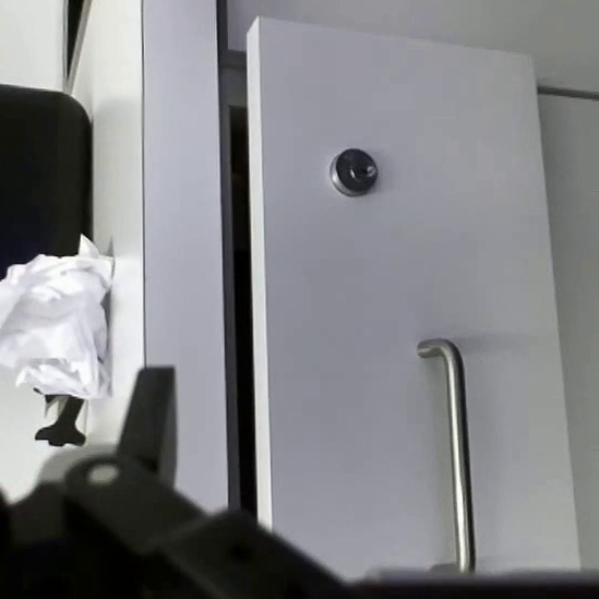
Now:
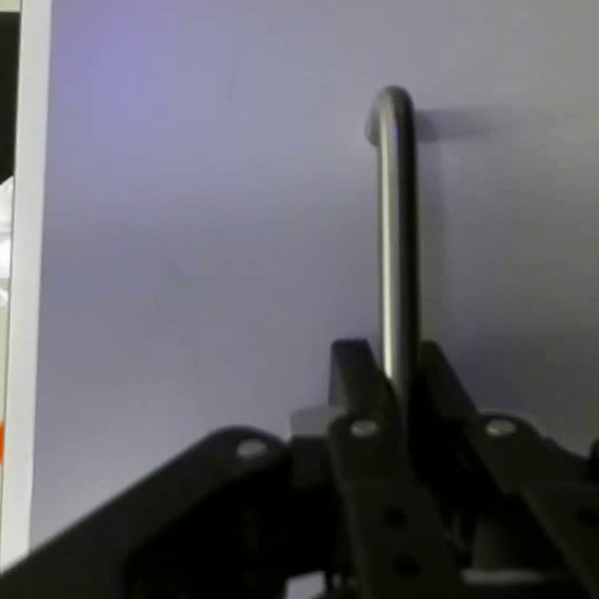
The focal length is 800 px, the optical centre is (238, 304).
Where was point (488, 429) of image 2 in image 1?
on the gripper
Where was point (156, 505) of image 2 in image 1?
on the gripper
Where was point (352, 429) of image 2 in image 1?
on the gripper
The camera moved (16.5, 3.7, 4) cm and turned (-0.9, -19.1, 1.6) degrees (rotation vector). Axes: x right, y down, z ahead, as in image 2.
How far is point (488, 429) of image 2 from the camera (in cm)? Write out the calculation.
In image 1: it moves with the camera, so can't triangulate
Depth ≈ 12.7 cm
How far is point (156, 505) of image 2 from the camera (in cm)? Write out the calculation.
In image 1: it moves with the camera, so can't triangulate
Depth ≈ 10.6 cm
